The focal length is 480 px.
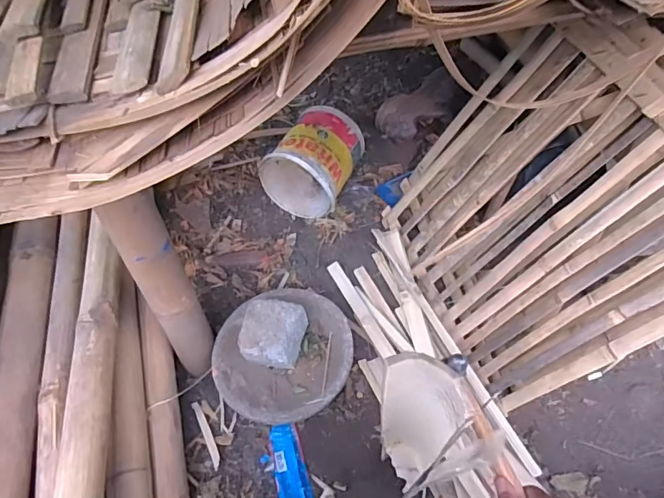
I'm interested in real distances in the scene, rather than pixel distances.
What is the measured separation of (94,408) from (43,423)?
0.09 metres

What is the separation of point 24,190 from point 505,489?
0.51m

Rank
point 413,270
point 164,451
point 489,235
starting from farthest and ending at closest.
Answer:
point 413,270, point 489,235, point 164,451

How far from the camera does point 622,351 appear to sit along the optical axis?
2.113 ft

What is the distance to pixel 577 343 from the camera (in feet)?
2.31

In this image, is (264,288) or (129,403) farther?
(264,288)

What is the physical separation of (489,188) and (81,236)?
769 mm

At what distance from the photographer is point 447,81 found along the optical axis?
1.15 meters

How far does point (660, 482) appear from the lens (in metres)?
0.74

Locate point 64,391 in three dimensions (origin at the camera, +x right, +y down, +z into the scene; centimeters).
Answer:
(-40.5, 21.5, 73.1)

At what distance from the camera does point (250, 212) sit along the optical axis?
112.7 cm

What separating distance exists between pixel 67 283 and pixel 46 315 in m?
0.07

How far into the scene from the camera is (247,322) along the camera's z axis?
32.97 inches

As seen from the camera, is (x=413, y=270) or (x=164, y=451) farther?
(x=413, y=270)

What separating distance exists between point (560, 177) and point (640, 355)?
36.2 cm

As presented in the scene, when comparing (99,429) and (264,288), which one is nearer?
(99,429)

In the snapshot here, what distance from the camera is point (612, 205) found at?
0.68 metres

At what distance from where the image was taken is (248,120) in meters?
0.30

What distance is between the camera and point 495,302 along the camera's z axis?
830 millimetres

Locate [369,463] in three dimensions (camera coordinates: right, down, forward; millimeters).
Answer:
(61, 350, 787)

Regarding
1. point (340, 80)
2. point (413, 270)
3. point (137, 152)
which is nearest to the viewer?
point (137, 152)

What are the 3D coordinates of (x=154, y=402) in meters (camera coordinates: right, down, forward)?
(-0.300, 0.259, 0.813)

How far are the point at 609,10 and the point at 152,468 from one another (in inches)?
32.05
